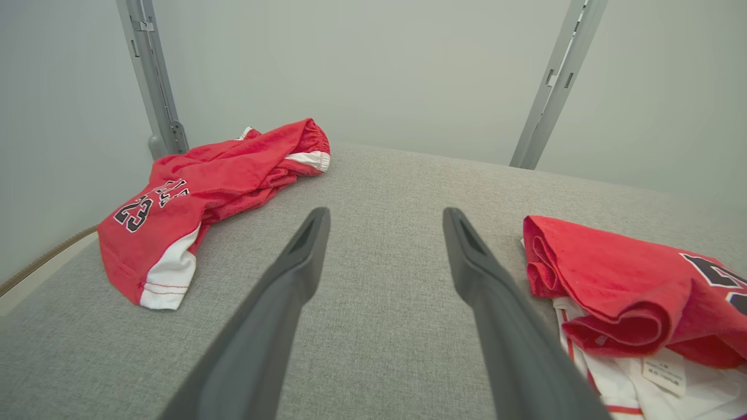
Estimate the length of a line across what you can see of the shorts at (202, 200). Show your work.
True size ≈ 23.2 cm
Edge pixels: (112, 284), (285, 124)
Size in pixels = √((285 - 112)² + (284 - 124)²) = 236 px
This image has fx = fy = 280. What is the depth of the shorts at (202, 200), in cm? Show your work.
Distance = focal length · true size / size in pixels = 280 · 23.2 / 236 = 27.5 cm
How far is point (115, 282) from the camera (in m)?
0.22
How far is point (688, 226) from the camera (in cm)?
36.4
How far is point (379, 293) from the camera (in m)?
0.23
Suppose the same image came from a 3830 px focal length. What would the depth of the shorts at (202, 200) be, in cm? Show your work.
Distance = focal length · true size / size in pixels = 3830 · 23.2 / 236 = 376.5 cm
